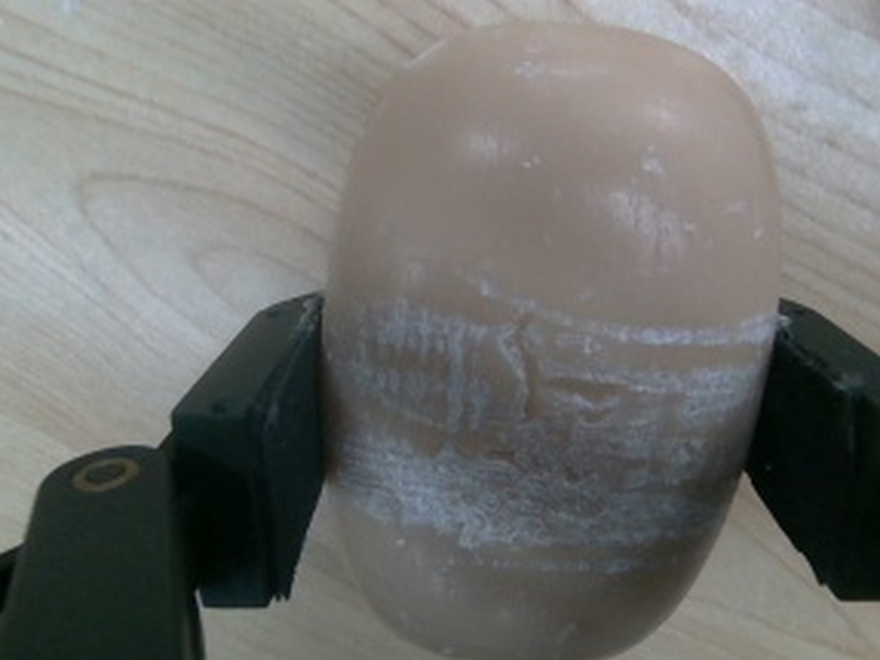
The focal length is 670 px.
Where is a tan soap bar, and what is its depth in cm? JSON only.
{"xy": [550, 333], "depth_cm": 7.2}
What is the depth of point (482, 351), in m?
0.073
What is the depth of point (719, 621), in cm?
13.4
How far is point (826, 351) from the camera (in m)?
0.080
